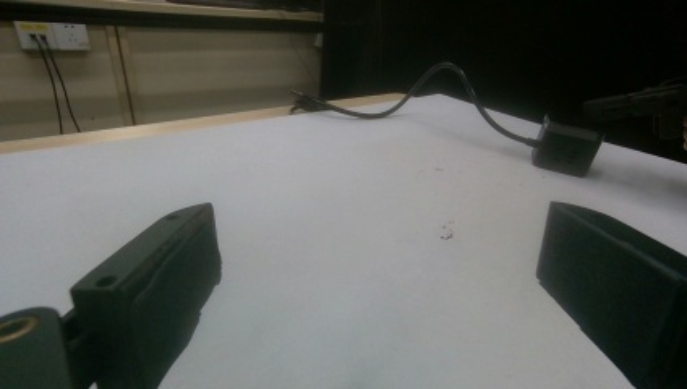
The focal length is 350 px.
Input: How far is the adapter at (567, 146) from me, looking through this camera? (Unit: millimetres)
Output: 398 mm
Input: What's the camera's distance to pixel (477, 277)? (Unit: millimetres)
Output: 237 mm
Input: Report the depth difference of pixel (423, 51) with respect to pixel (138, 269). (Unit: millimetres)
Output: 997 mm
Input: How much larger is the depth of pixel (368, 20) than that of pixel (467, 274)? (Unit: millimetres)
Output: 1094 mm
Input: delta depth pixel (394, 52) vs pixel (571, 34)? (Unit: millimetres)
Output: 475 mm
Input: how far apart the adapter at (567, 146) and pixel (138, 269)
(Unit: millimetres)
Output: 450 mm
Input: how far is it pixel (477, 277) to pixel (423, 51)
(Unit: millimetres)
Output: 968 mm
